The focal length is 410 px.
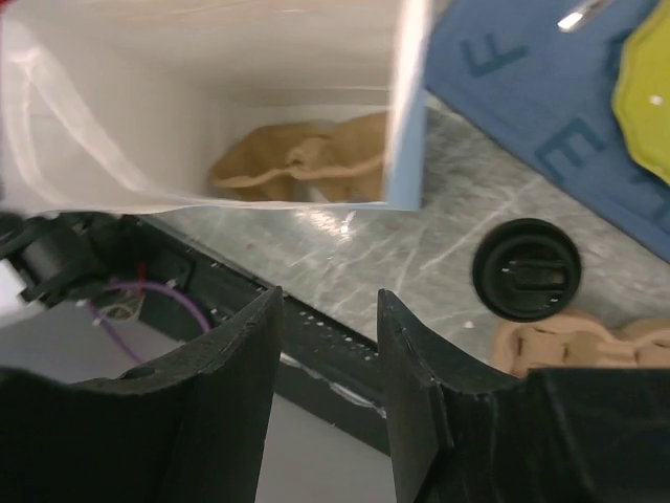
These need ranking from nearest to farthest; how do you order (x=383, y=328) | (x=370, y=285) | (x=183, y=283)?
1. (x=383, y=328)
2. (x=370, y=285)
3. (x=183, y=283)

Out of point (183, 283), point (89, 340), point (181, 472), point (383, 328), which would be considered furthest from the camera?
point (89, 340)

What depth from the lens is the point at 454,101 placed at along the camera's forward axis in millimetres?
410

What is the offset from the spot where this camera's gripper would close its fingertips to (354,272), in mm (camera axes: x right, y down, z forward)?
(18, 9, 327)

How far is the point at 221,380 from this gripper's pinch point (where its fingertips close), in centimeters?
7.2

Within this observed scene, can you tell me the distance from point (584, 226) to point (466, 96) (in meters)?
0.177

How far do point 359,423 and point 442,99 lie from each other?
0.387 metres

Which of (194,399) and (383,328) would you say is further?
(383,328)

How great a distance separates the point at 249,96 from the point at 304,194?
115 millimetres

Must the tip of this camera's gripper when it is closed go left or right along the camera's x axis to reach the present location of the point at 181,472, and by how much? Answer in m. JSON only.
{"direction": "left", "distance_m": 0.021}

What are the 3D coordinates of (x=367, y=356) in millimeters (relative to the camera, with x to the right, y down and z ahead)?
(30, 128, 491)

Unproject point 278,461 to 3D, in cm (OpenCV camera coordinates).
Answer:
(-8.6, 28.3, 54.7)

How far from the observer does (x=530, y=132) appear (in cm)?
40.4

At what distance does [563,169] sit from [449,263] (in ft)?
0.480

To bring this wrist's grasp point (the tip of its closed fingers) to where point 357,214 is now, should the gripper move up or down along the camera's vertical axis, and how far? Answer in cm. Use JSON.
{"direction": "up", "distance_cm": 5.8}

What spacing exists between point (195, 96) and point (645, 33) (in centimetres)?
40.9

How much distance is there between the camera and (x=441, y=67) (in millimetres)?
403

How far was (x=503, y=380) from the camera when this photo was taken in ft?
0.233

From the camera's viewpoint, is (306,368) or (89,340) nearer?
(306,368)

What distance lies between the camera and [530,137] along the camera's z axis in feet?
1.328

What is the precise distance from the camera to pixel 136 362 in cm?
56.6

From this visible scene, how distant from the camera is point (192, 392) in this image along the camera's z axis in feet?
0.215

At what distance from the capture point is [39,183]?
0.826 ft

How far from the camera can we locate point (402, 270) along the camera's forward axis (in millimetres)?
464

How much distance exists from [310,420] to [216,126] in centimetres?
37.0

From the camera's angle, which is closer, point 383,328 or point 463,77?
point 383,328

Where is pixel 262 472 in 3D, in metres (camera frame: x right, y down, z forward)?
(-0.110, 0.303, 0.556)
